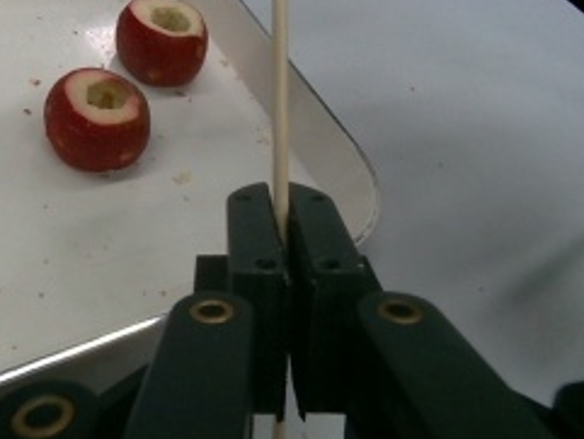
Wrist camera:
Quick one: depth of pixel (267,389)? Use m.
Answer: 0.078 metres from the camera.
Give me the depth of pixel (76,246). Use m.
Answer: Looks like 0.127 metres.
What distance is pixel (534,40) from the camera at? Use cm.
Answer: The camera is 34.1 centimetres from pixel (534,40).
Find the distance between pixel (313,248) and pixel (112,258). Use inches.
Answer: roughly 2.8 inches
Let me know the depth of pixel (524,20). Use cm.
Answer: Pixel (524,20) sits about 35.3 centimetres away.
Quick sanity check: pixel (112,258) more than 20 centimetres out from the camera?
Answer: No
